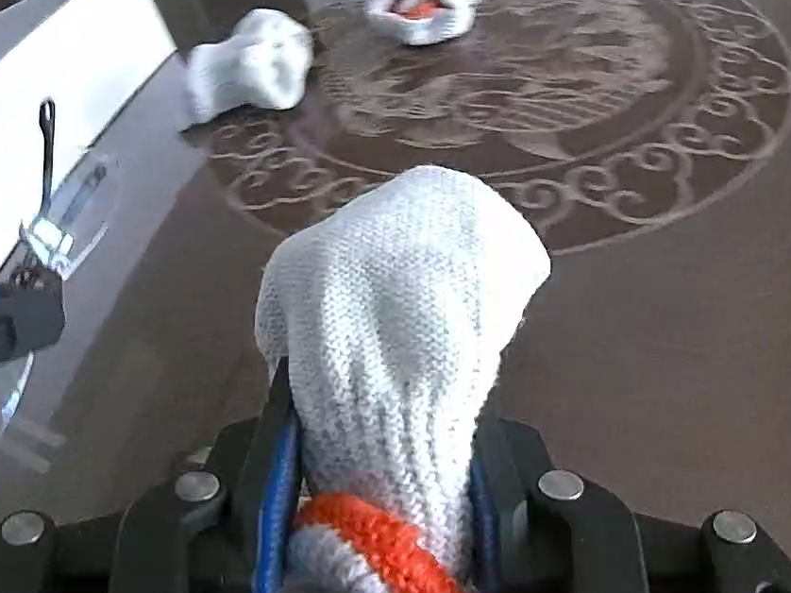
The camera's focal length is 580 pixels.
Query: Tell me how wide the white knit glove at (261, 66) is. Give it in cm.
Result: 7.6 cm.
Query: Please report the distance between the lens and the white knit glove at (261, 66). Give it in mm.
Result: 309 mm.
